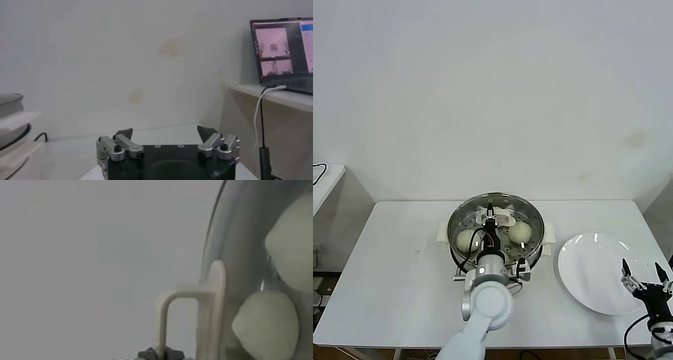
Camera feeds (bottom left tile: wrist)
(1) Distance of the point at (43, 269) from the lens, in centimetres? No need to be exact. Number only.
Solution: 47
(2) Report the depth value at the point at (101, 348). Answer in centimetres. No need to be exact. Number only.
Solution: 49
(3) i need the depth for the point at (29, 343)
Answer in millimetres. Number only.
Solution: 478
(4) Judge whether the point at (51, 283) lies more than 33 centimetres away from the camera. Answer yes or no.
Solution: Yes.
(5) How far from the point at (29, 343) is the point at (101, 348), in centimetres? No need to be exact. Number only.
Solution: 13
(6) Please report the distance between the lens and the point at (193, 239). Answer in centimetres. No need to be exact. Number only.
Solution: 48
